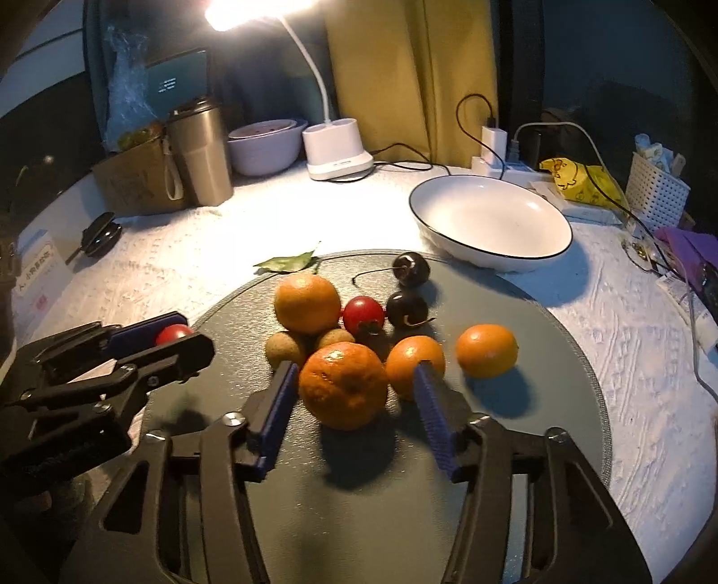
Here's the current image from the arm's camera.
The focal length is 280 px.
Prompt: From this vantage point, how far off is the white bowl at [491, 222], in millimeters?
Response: 269

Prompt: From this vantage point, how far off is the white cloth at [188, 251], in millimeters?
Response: 282

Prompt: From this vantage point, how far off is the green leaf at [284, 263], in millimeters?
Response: 245

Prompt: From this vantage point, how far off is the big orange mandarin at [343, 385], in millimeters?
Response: 118

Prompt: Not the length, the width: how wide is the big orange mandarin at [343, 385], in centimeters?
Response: 4.2

